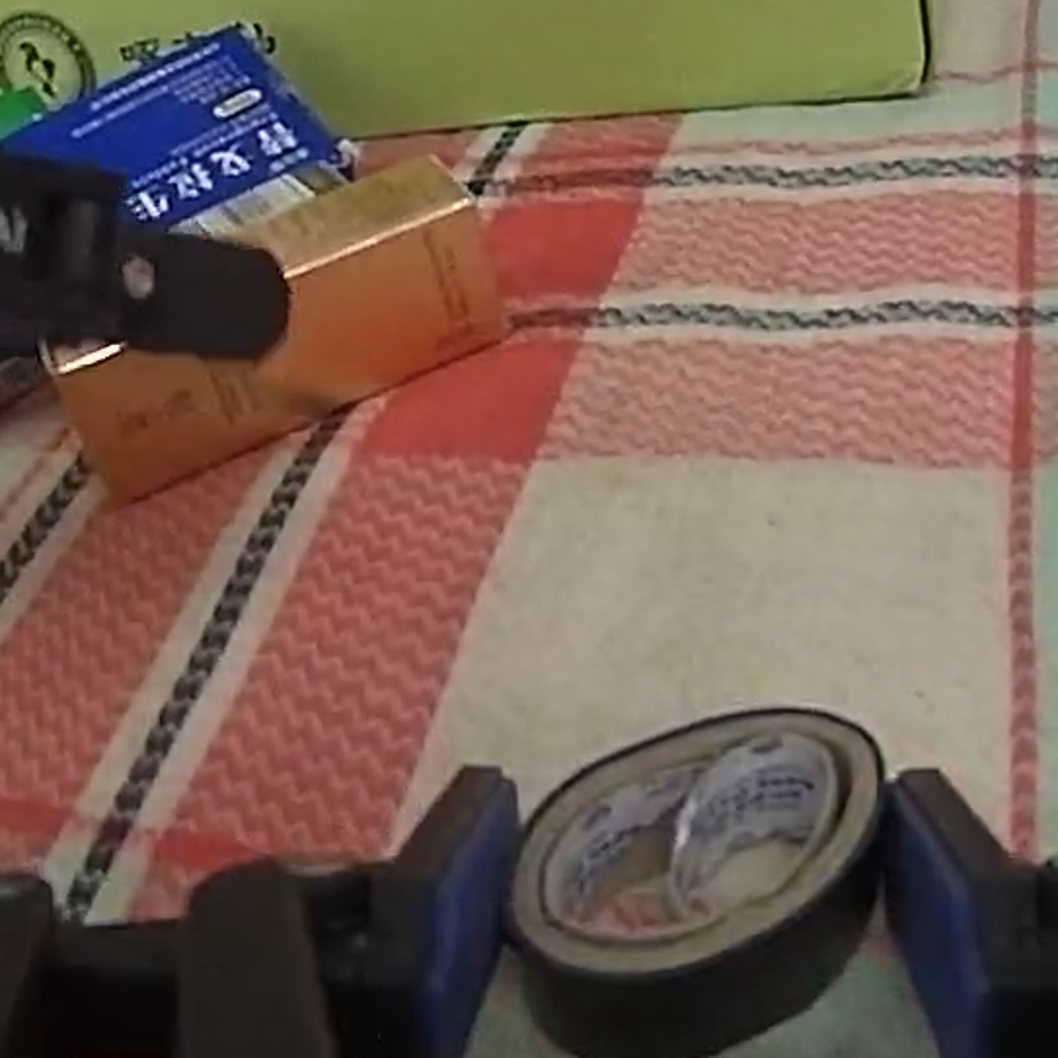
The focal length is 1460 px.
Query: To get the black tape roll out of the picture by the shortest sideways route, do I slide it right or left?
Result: right
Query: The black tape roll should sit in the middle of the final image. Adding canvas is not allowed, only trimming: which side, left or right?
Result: left
